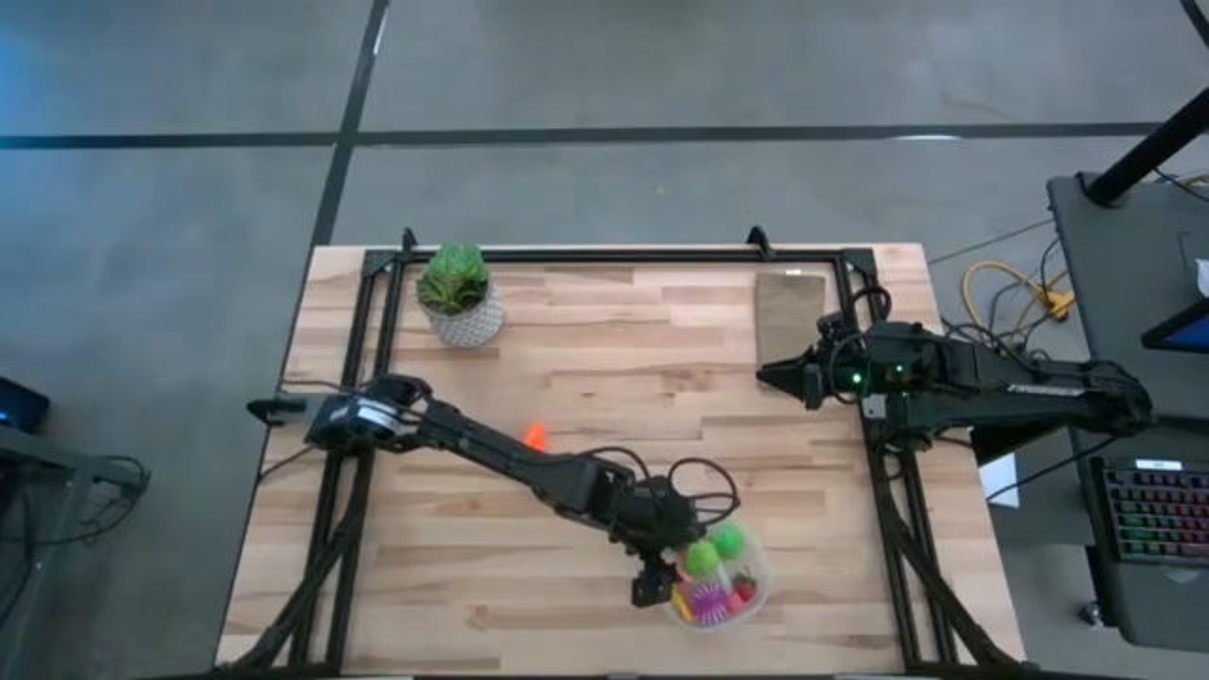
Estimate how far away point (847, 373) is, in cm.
80.4
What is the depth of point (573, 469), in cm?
72.1
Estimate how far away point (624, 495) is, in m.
0.721
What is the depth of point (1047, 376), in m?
0.748
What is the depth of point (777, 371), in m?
0.840
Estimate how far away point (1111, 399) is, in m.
0.745
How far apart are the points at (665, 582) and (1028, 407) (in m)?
0.567
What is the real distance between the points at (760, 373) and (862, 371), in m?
0.135
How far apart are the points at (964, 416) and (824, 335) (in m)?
0.277
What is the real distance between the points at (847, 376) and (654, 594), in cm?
37.9
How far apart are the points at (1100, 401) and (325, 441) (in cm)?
105.3
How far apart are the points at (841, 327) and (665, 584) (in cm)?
39.9
